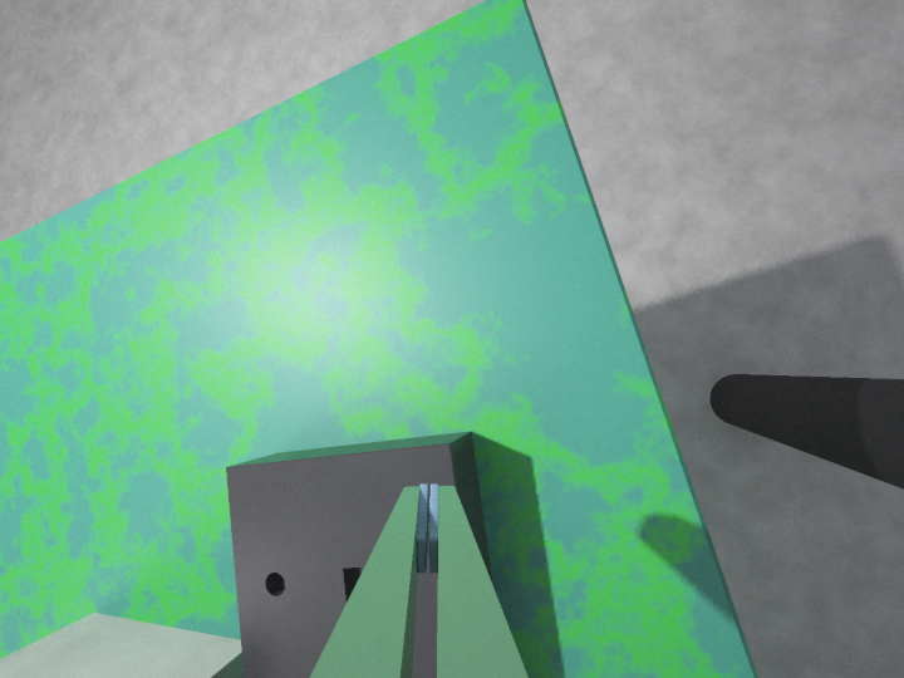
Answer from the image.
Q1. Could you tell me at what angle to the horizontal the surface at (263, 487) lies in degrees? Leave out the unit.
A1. 0

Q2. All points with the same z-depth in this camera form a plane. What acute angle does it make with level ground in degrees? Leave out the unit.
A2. 16

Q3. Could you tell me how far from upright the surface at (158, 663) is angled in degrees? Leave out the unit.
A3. 0

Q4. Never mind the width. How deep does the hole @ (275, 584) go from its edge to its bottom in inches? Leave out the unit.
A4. 0.3

